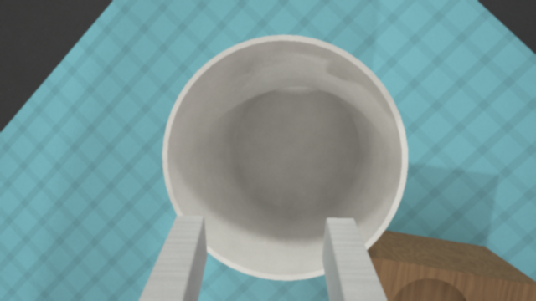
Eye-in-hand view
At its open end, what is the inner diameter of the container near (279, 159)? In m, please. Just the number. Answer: 0.114
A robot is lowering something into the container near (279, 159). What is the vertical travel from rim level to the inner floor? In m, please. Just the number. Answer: 0.132
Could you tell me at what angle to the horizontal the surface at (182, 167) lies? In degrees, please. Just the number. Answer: 88
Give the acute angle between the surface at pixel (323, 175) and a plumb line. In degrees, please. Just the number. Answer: 90
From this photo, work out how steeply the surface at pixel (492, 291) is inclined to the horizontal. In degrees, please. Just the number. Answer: 0
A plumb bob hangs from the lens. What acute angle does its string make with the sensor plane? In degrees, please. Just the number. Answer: 82
